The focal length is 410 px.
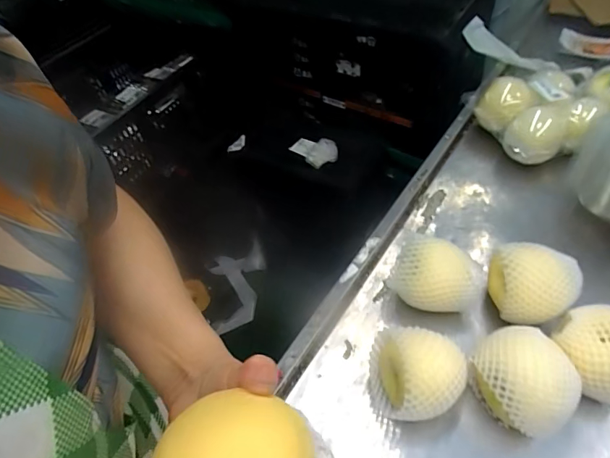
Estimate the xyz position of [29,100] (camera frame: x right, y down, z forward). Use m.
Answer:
(-0.143, -0.067, 0.230)

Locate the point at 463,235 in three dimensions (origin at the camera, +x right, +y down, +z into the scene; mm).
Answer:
(247, 10, 623)

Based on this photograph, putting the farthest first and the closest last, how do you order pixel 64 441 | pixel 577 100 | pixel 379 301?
pixel 577 100 > pixel 379 301 > pixel 64 441

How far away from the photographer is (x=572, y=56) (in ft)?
2.86

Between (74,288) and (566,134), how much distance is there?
2.402 feet

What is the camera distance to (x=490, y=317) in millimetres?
543

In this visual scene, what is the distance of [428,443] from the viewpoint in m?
0.45

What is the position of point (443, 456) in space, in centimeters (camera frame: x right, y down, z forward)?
(15.2, 24.7, 43.9)

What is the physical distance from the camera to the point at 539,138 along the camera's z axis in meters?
0.65

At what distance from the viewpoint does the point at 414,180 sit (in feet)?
2.19

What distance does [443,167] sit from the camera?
0.71 meters

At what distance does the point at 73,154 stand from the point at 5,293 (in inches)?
3.35

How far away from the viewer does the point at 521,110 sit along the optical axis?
0.67 m

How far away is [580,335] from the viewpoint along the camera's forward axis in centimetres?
42.0

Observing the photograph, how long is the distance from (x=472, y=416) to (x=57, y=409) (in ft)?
1.35

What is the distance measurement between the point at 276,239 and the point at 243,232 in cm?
10.9

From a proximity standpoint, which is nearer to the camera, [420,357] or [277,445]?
[277,445]

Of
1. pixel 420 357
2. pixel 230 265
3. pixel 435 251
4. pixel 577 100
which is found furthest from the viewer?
pixel 230 265

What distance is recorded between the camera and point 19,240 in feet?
0.74

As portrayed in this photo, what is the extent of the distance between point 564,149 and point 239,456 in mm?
705

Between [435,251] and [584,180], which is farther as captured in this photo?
[584,180]

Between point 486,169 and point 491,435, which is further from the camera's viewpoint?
point 486,169

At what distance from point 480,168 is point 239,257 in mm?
944
